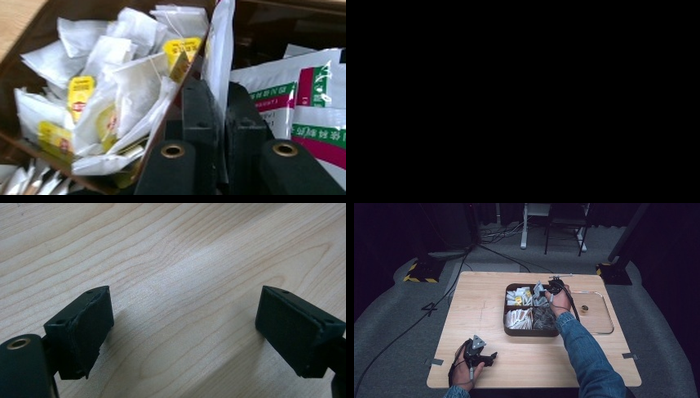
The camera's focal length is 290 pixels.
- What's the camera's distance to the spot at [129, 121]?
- 16.5 cm
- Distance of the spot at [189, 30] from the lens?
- 18.7 cm
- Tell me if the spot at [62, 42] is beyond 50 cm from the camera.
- no
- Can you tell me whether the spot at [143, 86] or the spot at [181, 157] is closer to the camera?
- the spot at [181, 157]
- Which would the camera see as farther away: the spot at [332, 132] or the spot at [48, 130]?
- the spot at [48, 130]
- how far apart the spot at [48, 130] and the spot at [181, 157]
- 13.9 cm
